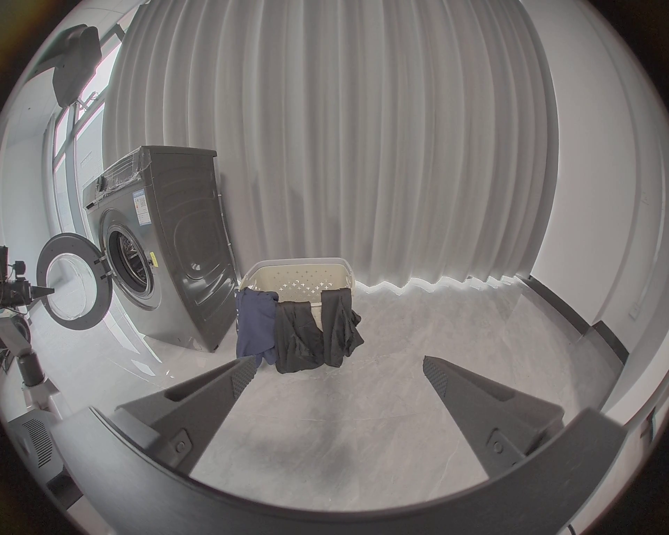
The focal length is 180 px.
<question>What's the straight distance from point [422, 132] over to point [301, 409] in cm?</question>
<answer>128.1 cm.</answer>
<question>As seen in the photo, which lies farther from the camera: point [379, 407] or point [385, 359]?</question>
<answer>Point [385, 359].</answer>
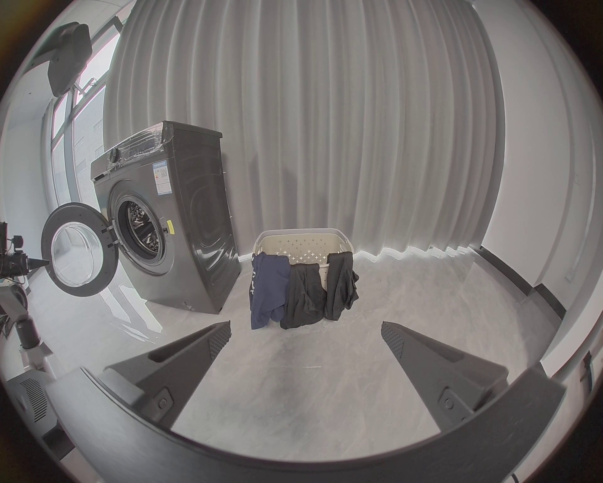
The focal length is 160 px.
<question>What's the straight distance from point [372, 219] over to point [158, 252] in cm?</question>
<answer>123.6 cm.</answer>
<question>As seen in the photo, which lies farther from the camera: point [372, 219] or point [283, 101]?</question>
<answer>Point [372, 219].</answer>
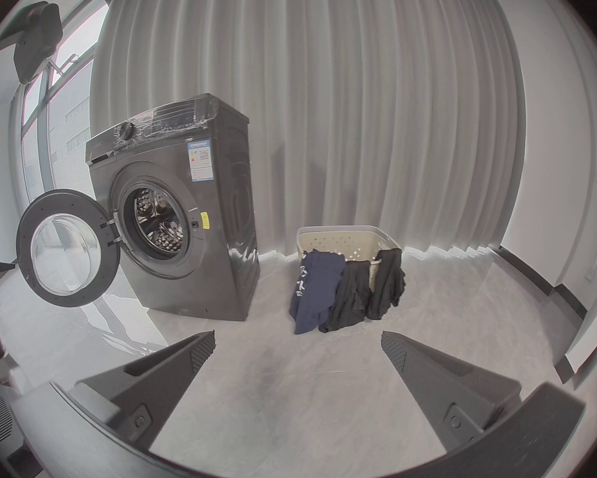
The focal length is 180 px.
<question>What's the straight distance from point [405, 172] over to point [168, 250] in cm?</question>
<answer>135.0 cm.</answer>
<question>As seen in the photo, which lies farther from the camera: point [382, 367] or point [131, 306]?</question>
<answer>Point [131, 306].</answer>
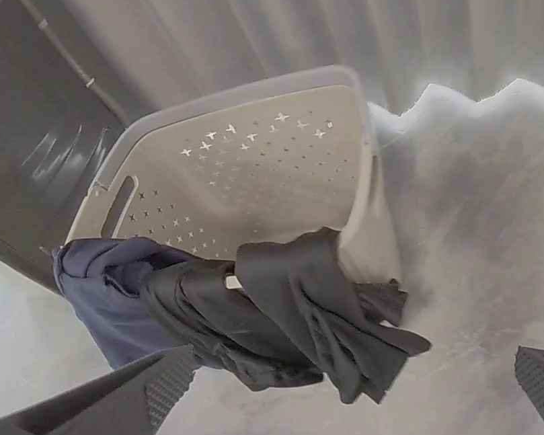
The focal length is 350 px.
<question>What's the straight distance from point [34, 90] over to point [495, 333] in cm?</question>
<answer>89.7 cm.</answer>
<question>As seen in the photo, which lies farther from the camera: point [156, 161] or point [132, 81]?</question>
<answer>Point [132, 81].</answer>
